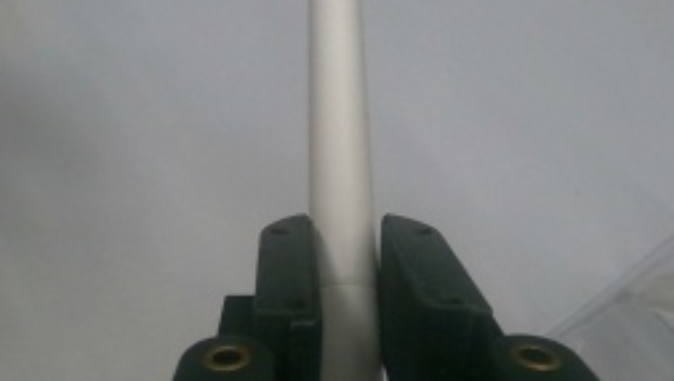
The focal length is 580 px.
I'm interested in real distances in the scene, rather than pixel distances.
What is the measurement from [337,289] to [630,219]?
0.753ft

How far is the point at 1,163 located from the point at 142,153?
0.210 ft

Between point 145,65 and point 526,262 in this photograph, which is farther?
point 145,65

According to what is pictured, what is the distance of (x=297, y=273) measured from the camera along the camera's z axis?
81 mm

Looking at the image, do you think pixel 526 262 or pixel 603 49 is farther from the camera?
pixel 603 49

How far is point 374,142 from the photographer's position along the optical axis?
284mm

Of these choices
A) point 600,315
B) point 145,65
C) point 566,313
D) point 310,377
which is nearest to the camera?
point 310,377

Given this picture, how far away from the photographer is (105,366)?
0.689 feet

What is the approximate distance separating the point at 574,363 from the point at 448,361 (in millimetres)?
14

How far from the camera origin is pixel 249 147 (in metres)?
0.274

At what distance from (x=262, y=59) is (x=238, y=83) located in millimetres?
21

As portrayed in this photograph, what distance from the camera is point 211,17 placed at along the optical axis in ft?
1.043

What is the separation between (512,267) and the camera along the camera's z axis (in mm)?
255

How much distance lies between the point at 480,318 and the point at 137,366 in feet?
0.574

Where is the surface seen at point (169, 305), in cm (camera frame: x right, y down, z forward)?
(-6.8, 4.6, 22.7)

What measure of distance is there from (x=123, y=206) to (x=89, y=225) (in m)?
0.017

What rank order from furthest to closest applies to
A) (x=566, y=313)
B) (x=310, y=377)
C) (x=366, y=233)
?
(x=566, y=313) > (x=366, y=233) > (x=310, y=377)

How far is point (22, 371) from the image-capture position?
0.205 m

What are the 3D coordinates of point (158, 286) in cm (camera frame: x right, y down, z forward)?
(-7.3, 3.9, 23.1)

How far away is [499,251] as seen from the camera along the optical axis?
0.259m

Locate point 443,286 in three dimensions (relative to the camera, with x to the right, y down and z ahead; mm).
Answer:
(14, 13, 78)

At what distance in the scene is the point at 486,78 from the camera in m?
0.315

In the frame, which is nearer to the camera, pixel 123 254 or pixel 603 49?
pixel 123 254
